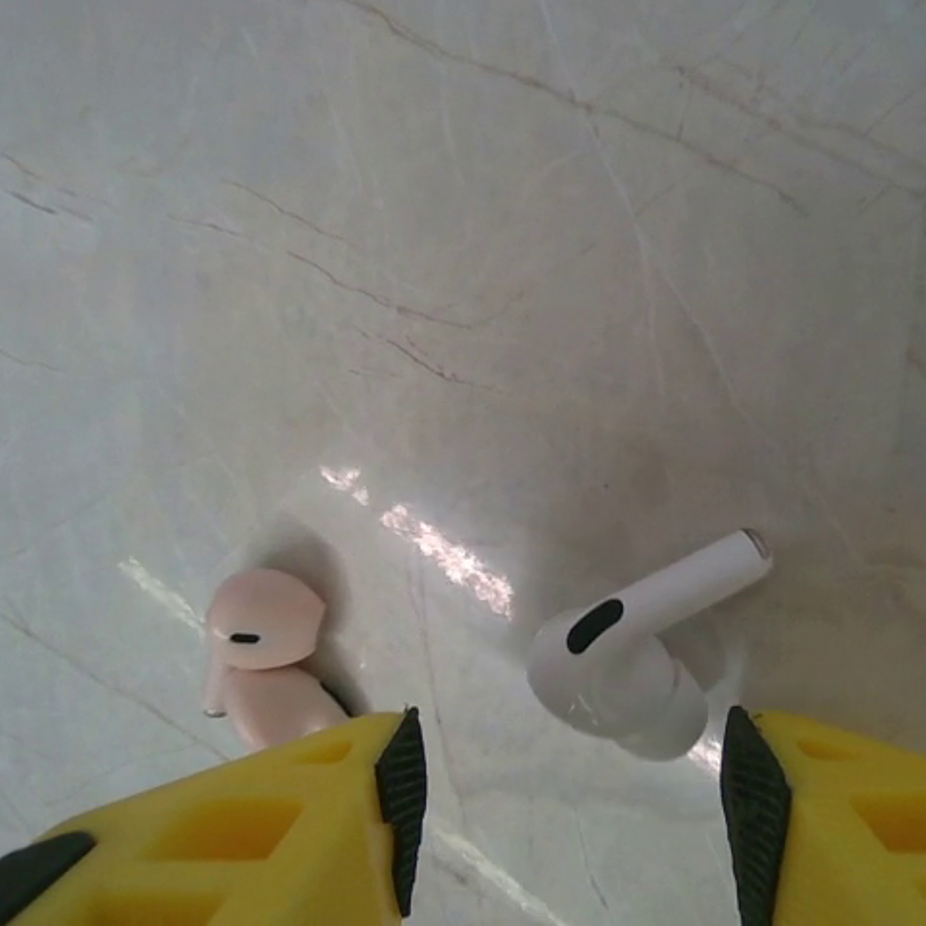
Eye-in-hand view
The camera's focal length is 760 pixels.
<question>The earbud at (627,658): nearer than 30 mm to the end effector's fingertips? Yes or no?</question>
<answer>yes</answer>
